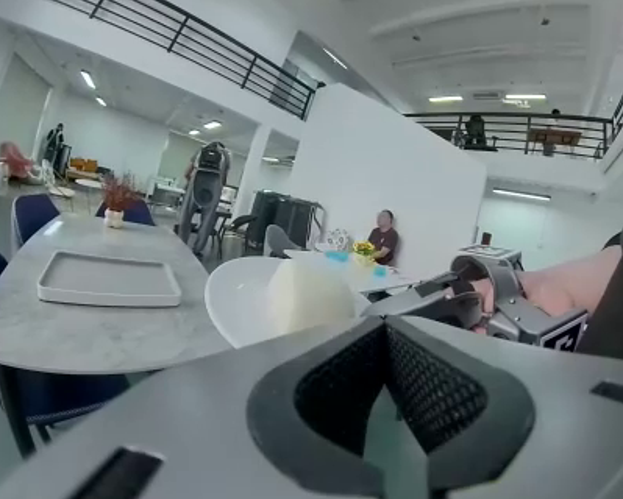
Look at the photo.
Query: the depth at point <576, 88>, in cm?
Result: 229.7
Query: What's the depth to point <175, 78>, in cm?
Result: 328.9
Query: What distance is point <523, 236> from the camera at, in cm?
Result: 325.3
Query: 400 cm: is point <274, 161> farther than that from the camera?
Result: yes
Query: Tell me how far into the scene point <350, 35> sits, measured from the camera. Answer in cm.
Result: 424.8
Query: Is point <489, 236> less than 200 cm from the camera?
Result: no
